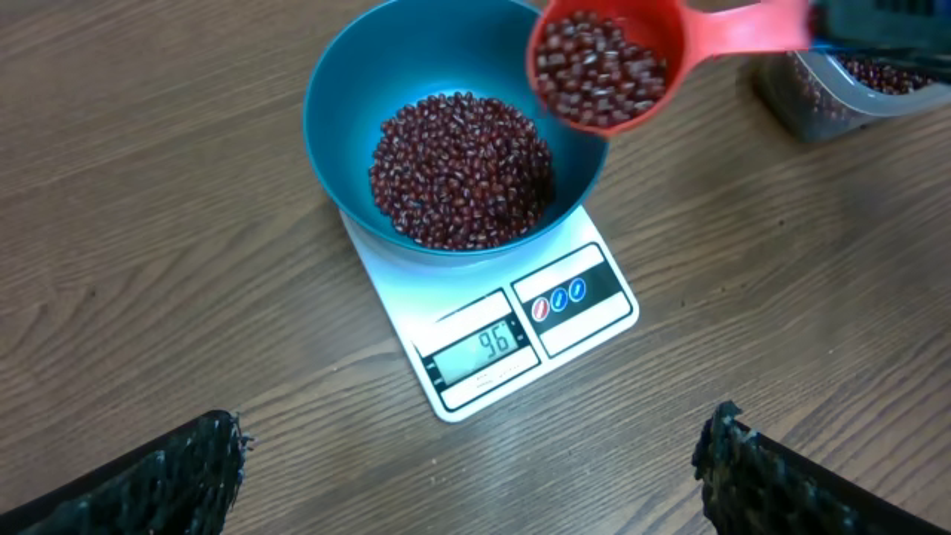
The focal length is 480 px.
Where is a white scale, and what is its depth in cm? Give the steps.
Position in the image: (500, 317)
Edge pixels: (392, 322), (594, 226)
Size in pixels = √((594 − 392)² + (322 − 226)²) = 224 px
Real size ≈ 15.2 cm
Distance from the camera = focal length × real size ÷ size in pixels = 480 × 15.2 ÷ 224 = 32.6 cm
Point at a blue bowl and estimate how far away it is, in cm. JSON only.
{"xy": [421, 49], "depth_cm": 31.6}
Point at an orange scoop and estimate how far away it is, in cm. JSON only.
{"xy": [688, 34], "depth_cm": 18.6}
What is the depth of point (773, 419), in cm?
32.7
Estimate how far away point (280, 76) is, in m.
0.39
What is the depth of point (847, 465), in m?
0.32
